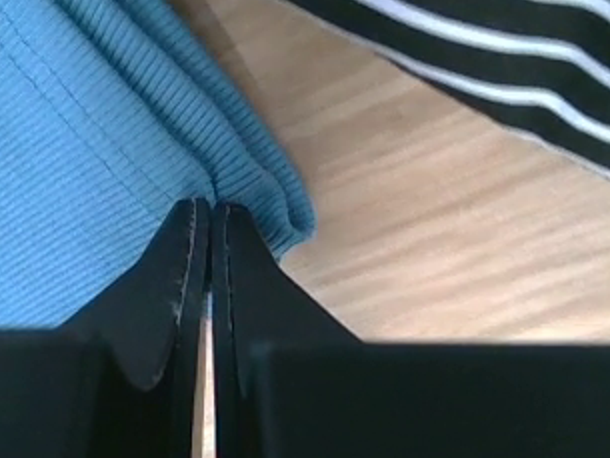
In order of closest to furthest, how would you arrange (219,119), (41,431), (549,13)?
1. (41,431)
2. (549,13)
3. (219,119)

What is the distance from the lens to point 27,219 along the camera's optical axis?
0.513 ft

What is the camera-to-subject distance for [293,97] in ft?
0.466

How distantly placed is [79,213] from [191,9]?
47 mm

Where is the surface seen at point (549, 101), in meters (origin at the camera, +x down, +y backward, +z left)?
(-0.019, -0.117, -0.036)

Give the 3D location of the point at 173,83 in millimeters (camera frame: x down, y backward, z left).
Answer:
(-27, -139, 24)

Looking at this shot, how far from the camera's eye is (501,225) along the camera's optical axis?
0.147 metres

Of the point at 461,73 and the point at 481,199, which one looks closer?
the point at 461,73

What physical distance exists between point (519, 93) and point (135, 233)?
78mm

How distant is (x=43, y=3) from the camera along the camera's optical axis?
0.134 meters

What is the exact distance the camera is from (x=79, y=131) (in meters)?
0.145

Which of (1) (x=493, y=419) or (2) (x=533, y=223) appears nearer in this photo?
(1) (x=493, y=419)

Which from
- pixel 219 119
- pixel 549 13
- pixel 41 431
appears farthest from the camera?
pixel 219 119

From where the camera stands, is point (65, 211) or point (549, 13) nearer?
point (549, 13)

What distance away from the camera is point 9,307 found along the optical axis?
16.7 centimetres

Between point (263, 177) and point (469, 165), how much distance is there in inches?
1.46

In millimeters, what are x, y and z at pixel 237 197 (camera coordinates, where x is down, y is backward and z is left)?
(-6, -147, 13)

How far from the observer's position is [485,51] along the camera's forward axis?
0.356ft

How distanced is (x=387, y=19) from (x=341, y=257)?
59 millimetres

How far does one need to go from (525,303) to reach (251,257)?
63mm

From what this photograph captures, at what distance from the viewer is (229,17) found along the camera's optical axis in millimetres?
137

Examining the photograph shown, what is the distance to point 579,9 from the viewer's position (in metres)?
0.104
